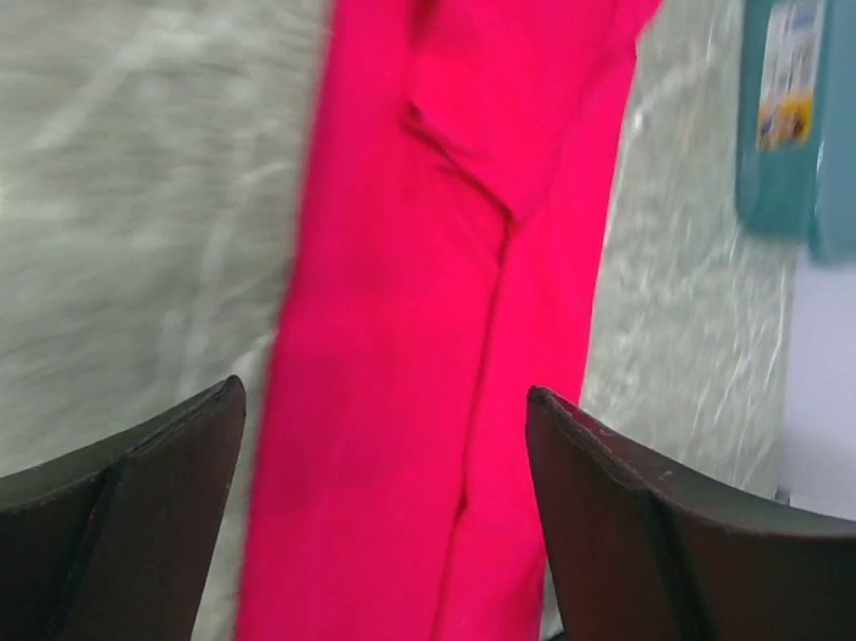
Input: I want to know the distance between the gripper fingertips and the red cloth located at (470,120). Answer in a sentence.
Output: The gap from the gripper tips to the red cloth located at (470,120) is around 0.26 m.
